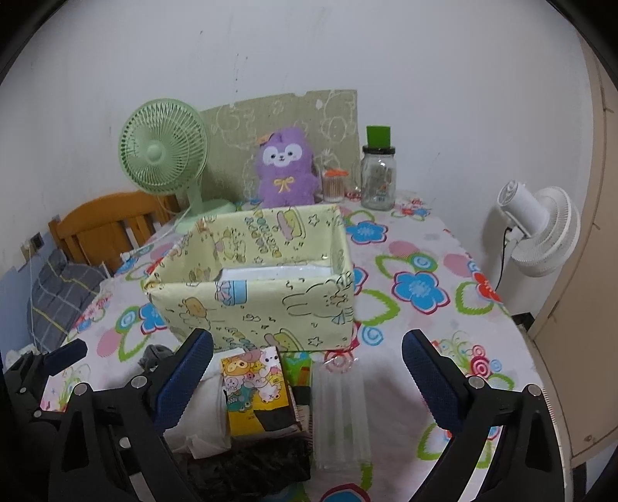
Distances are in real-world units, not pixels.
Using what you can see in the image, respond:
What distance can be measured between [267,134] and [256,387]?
1.897 ft

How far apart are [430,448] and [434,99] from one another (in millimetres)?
693

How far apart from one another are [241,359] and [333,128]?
557 mm

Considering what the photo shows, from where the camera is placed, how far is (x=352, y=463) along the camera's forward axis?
0.14 meters

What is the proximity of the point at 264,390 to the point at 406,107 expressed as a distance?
2.124 ft

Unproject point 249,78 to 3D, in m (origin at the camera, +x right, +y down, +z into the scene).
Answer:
(-0.146, -0.467, 0.451)

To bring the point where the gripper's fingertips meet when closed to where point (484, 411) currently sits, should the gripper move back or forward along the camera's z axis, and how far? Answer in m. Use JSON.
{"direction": "back", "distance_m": 0.082}

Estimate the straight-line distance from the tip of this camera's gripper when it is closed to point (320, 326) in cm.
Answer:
7.5

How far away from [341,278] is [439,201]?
1.955 feet

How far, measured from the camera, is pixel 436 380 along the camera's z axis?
74 mm

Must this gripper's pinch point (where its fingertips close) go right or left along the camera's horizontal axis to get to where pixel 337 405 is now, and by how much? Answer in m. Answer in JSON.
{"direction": "right", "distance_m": 0.026}

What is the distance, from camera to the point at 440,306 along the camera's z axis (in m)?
0.26

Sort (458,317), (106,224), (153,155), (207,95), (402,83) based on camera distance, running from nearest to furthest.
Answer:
(458,317) → (153,155) → (402,83) → (207,95) → (106,224)

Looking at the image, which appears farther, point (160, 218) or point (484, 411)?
point (160, 218)

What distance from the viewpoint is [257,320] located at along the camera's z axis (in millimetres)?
198

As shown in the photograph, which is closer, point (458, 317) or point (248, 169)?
point (458, 317)

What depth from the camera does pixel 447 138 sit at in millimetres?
495

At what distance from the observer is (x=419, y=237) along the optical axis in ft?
1.29

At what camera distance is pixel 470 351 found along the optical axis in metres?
0.20

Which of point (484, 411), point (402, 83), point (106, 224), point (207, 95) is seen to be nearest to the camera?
point (484, 411)

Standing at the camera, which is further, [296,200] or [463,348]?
[296,200]

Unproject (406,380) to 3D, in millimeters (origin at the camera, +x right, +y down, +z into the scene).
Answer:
(93, 109, 190)

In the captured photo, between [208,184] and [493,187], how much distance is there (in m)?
0.88

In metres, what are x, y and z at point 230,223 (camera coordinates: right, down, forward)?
(-0.104, -0.055, 0.306)

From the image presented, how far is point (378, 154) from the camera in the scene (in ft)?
1.41

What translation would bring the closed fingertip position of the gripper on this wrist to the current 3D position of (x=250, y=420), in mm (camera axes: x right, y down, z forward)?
(-39, 69, 3)

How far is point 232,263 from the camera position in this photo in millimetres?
339
